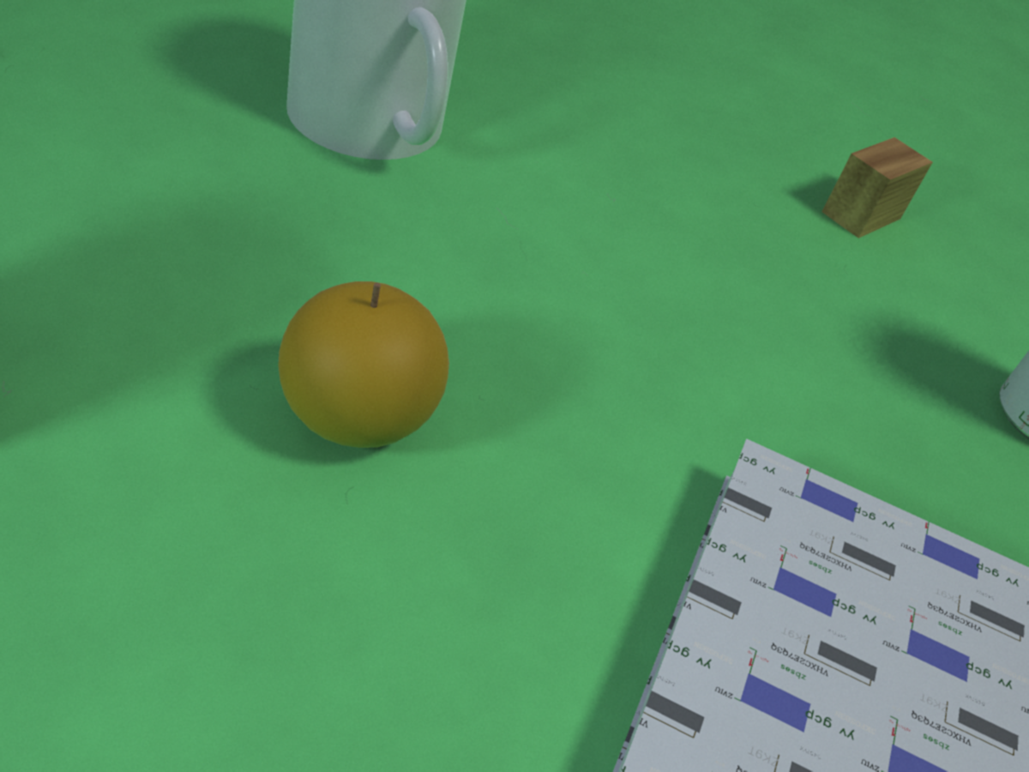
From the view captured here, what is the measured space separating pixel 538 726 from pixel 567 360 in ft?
0.605

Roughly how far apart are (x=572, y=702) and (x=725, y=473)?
0.454 ft

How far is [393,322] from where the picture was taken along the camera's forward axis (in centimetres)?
38.7

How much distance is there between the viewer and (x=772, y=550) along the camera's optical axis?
39.4 centimetres

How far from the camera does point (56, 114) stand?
535mm

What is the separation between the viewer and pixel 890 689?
36.0 cm

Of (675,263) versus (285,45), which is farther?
(285,45)

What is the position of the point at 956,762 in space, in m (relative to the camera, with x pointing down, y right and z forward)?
(0.124, 0.146, 0.345)

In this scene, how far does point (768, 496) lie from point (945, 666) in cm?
8.8

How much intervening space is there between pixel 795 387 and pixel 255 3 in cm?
41.7

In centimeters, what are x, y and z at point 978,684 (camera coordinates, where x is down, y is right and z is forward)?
(10.5, 16.4, 37.0)

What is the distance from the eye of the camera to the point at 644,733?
1.076ft

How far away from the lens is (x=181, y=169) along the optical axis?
0.524m

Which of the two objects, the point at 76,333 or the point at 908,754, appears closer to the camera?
the point at 908,754

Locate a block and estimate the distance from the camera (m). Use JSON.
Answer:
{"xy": [876, 186], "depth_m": 0.596}

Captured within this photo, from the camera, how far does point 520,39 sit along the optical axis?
2.320 feet

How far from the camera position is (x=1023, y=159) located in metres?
0.740

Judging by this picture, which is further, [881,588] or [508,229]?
[508,229]
